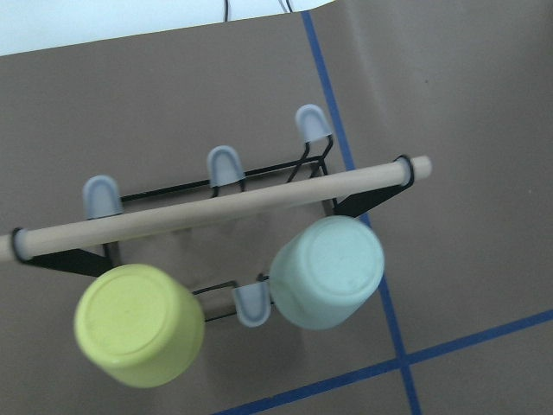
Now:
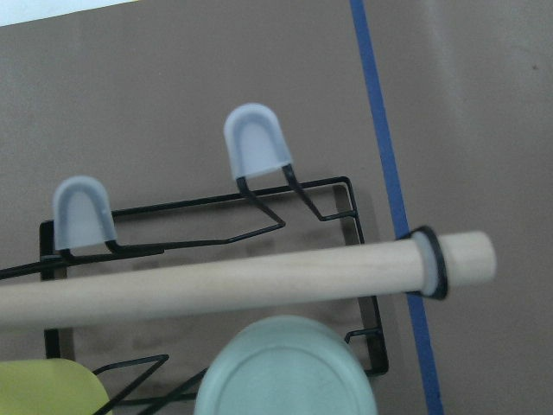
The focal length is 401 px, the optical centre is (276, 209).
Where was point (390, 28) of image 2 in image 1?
[336, 56]
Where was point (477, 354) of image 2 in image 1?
[410, 261]
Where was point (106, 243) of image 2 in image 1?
[241, 180]
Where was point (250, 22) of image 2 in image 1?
[239, 50]
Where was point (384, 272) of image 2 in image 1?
[388, 174]
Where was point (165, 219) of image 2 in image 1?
[195, 193]
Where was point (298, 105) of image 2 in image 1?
[281, 109]
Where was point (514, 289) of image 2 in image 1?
[427, 219]
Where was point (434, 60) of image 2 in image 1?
[366, 78]
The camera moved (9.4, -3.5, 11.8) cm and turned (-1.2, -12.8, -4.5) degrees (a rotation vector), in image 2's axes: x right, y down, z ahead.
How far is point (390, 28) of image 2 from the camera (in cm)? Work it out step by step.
In image 1: (336, 56)
Lens distortion: small
Corrected for the turn = (336, 56) rotated by (1.2, 12.8, 4.5) degrees = (447, 45)
Disparity in x = 447 − 390 = 57 px
Pixels from centre = 447 − 276 = 171 px
Depth = (focal length × move right − pixels from centre × move ahead) / disparity = (401 × 9.4 − 171 × 11.8) / 57 = (3769.4 − 2017.8) / 57 = 1751.6 / 57 = 30.7 cm
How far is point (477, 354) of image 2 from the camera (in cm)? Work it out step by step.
In image 1: (410, 261)
Lens distortion: small
Corrected for the turn = (410, 261) rotated by (1.2, 12.8, 4.5) degrees = (514, 273)
Disparity in y = 273 − 354 = -81 px
Pixels from centre = 273 − 209 = 64 px
Depth = (focal length × move down − pixels from centre × move ahead) / disparity = (401 × (-3.5) − 64 × 11.8) / (-81) = (-1403.5 − 755.2) / (-81) = -2158.7 / (-81) = 26.7 cm
